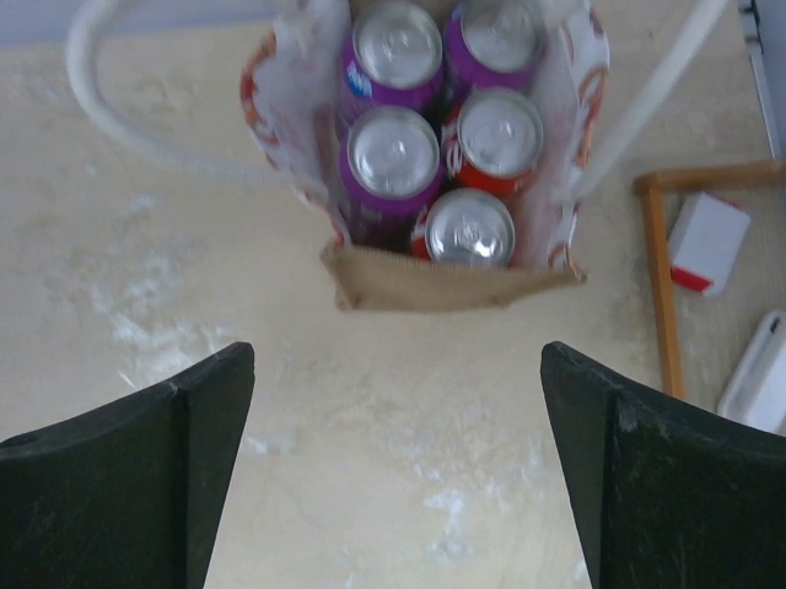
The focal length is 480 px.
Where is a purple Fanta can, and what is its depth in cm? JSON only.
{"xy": [391, 54], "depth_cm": 28.3}
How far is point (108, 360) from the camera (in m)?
0.37
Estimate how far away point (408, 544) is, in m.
0.38
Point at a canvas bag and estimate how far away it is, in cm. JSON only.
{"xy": [287, 82], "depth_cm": 30.0}
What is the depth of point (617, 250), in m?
0.41
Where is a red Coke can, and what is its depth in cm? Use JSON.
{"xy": [493, 134], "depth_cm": 28.9}
